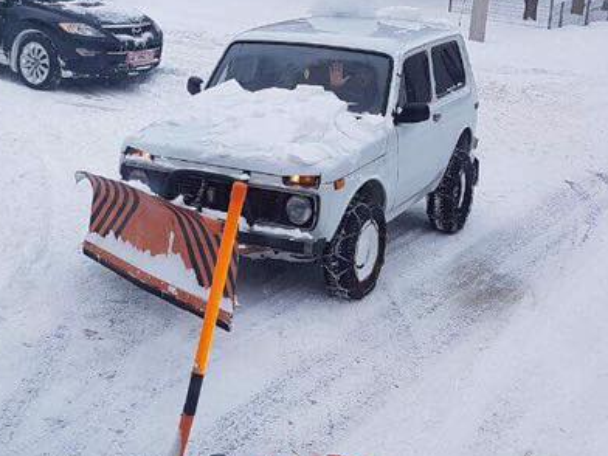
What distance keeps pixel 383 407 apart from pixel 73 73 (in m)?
8.27

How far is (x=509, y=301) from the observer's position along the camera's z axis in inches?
326

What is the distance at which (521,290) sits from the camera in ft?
28.0

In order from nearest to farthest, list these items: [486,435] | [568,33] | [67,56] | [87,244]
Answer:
[486,435]
[87,244]
[67,56]
[568,33]

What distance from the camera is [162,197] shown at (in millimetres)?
7319

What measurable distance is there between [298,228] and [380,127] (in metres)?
1.27

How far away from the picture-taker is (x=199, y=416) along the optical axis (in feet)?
19.1

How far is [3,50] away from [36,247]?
622 cm

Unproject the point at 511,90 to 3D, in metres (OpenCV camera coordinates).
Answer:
(3.47, -2.35, 17.66)

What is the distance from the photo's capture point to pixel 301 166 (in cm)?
705

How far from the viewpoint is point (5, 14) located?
13207 mm

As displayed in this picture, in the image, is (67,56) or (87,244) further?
(67,56)

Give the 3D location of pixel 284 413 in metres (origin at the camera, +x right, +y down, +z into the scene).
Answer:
(-0.13, 1.06, 6.01)

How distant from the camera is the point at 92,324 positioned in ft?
22.4

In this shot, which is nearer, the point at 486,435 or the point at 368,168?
the point at 486,435

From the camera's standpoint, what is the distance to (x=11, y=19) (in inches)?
519

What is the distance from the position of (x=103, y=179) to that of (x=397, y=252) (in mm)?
3072

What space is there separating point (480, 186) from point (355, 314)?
4523mm

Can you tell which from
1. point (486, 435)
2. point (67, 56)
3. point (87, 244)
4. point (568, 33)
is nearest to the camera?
point (486, 435)

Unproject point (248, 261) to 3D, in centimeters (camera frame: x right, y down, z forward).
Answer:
(-45, 26, 814)

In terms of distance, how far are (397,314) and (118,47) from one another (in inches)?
280

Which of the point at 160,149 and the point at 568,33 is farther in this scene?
the point at 568,33

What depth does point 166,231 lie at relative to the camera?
6.75 metres
